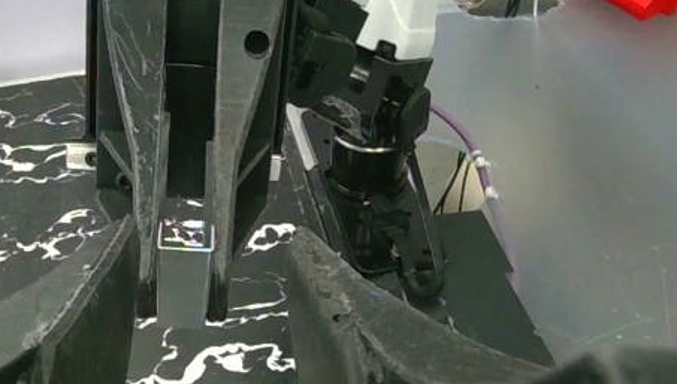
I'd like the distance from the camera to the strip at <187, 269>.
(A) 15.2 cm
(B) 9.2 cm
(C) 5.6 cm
(A) 15.2 cm
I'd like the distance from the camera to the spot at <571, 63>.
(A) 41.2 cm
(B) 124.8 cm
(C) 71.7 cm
(C) 71.7 cm
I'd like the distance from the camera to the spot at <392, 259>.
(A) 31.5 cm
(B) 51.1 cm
(B) 51.1 cm
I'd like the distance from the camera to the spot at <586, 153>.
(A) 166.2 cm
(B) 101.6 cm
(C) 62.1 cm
(C) 62.1 cm
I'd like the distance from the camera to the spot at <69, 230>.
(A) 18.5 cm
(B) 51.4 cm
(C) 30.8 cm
(B) 51.4 cm
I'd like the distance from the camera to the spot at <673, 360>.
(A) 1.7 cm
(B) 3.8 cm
(B) 3.8 cm
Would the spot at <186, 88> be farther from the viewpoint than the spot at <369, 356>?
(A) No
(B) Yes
(B) Yes
